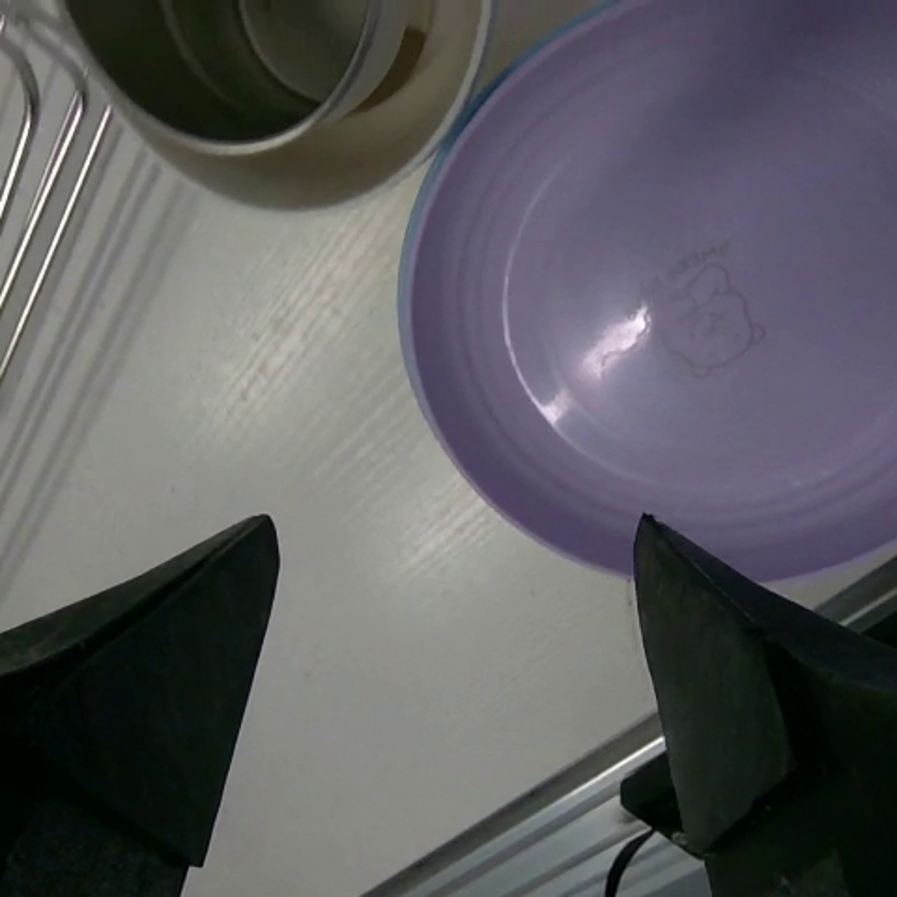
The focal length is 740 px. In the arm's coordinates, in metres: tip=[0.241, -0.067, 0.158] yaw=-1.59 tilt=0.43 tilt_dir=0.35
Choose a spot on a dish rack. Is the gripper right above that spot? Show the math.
Dish rack: pixel (21, 215)
Going straight down, the gripper lands at: (526, 337)
Error right in the image ~ -0.203 m
Error up in the image ~ 0.034 m
Image right, in the arm's axes = (cos(yaw), sin(yaw)) = (cos(-1.59), sin(-1.59)) = (-0.019, -1.000)
Image up, in the arm's axes = (-sin(yaw), cos(yaw)) = (1.000, -0.019)
Move = error right * image right + error up * image up = -0.203 * (-0.019, -1.000) + 0.034 * (1.000, -0.019) = (0.038, 0.202) m
Goal = tip + move = (0.241, -0.067) + (0.038, 0.202) = (0.279, 0.135) m
Distance to move = sqrt(0.038**2 + 0.202**2) = 0.206 m
Lined up (within 0.02 m)? 0.206 >= 0.02, so no
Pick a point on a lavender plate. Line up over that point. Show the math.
Lavender plate: pixel (731, 271)
Going straight down, the gripper lands at: (526, 337)
Error right in the image ~ 0.067 m
Error up in the image ~ 0.025 m
Image right, in the arm's axes = (cos(yaw), sin(yaw)) = (cos(-1.59), sin(-1.59)) = (-0.019, -1.000)
Image up, in the arm's axes = (-sin(yaw), cos(yaw)) = (1.000, -0.019)
Move = error right * image right + error up * image up = 0.067 * (-0.019, -1.000) + 0.025 * (1.000, -0.019) = (0.024, -0.067) m
Goal = tip + move = (0.241, -0.067) + (0.024, -0.067) = (0.265, -0.134) m
Distance to move = sqrt(0.024**2 + (-0.067)**2) = 0.071 m
Lined up to begin with (within 0.02 m)? 0.071 >= 0.02, so no
